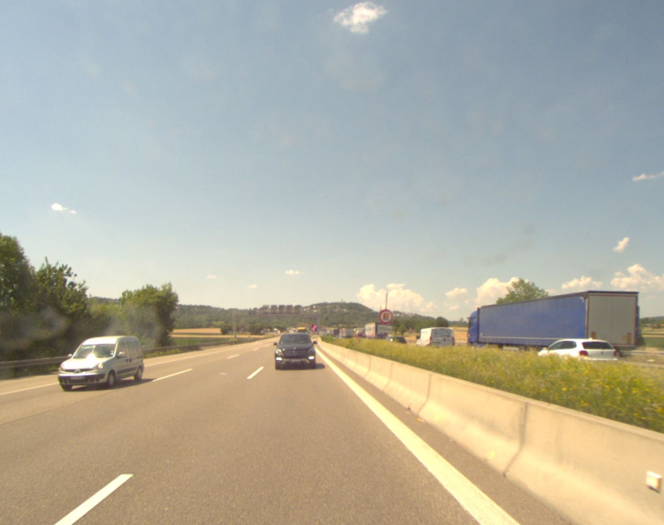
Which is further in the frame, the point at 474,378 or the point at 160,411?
the point at 160,411

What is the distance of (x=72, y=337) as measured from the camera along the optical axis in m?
30.4

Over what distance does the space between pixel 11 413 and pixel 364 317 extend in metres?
15.5

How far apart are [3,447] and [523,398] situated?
26.3 feet

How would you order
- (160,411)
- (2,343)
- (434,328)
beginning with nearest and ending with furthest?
(160,411) → (2,343) → (434,328)

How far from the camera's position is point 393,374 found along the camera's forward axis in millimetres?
11057

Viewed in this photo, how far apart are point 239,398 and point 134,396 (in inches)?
138

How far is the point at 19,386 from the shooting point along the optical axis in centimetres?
1579

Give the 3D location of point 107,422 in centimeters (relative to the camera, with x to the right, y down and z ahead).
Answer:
(-464, 326, 849)

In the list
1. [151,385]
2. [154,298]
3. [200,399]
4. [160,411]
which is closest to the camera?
[160,411]

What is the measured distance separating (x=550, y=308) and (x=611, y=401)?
24181mm

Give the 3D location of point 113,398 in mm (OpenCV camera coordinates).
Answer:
(-6402, 3910, 12095)

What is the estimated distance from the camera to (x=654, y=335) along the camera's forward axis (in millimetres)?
22145

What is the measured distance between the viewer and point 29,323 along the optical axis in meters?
25.6

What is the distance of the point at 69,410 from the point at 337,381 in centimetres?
835

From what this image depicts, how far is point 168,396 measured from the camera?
40.1 ft

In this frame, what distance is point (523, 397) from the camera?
5885 mm

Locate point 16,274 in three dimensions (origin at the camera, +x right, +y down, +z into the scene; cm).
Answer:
(-1905, 72, 2583)

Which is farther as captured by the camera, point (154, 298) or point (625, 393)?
point (154, 298)

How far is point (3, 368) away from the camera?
1895 cm

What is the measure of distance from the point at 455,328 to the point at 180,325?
39.3m

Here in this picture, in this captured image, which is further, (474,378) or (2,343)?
(2,343)

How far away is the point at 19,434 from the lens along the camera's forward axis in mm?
7372
